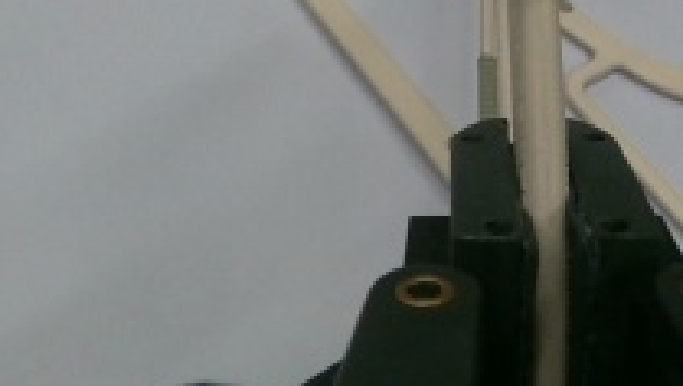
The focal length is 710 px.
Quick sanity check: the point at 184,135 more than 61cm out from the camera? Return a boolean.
False
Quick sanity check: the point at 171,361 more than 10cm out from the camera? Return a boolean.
True
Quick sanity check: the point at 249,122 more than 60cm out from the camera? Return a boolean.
False
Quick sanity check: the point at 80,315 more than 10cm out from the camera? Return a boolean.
True
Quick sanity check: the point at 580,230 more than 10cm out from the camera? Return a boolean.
False
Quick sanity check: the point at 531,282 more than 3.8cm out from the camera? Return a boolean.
True
